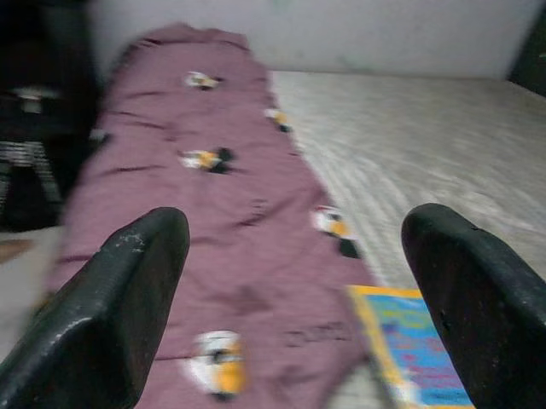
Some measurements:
[INFO] which nearer the surface at 159,378 or the surface at 223,92: surface at 159,378
[INFO] the surface at 223,92 to the surface at 486,304 straight line (millimeters): 1081
[INFO] the surface at 129,110 depth (from camera) (millimeters): 909
[INFO] lens-to-surface at 282,196 distance (millimeters): 671
